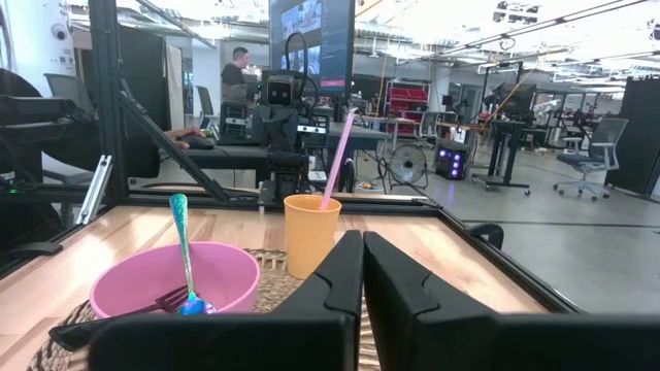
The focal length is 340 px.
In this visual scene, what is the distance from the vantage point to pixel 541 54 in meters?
5.326

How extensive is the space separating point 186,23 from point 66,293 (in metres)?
5.411

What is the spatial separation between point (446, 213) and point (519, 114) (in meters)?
4.903

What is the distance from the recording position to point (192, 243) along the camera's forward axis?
39.4cm

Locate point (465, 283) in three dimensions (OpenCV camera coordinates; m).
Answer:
(0.207, 0.149, 0.514)

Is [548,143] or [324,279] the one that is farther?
[548,143]

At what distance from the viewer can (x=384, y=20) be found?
5.265 m

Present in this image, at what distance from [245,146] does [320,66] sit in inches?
14.90

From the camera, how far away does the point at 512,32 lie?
5280 mm

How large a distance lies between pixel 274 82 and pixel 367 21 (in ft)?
17.487

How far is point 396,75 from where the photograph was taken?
5.551 m

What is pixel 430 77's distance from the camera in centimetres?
561.1

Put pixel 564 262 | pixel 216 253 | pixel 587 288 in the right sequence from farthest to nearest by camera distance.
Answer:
1. pixel 564 262
2. pixel 587 288
3. pixel 216 253

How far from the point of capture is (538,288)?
1.590 feet

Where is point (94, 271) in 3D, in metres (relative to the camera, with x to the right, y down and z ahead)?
(-0.332, 0.117, 0.462)

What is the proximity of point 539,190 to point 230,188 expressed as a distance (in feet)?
18.225

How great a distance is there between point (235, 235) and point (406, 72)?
5535 mm

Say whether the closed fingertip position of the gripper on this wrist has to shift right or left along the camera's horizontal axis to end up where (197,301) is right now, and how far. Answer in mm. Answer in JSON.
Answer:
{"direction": "left", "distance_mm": 149}

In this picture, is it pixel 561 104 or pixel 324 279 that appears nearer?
pixel 324 279

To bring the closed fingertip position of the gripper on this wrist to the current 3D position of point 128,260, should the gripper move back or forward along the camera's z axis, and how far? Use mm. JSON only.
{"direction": "forward", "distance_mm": 242}

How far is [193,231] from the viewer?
0.621 m

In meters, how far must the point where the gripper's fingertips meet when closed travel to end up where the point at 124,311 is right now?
0.321

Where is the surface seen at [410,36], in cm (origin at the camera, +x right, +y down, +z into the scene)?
(128.2, -244.6, 536.2)

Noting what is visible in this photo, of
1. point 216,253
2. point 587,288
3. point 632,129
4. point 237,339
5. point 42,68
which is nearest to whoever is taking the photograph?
point 237,339

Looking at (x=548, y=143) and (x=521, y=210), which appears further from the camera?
(x=548, y=143)

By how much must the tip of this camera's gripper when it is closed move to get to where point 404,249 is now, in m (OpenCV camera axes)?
(0.125, 0.097, 0.509)

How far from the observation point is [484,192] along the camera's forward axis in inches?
192.69
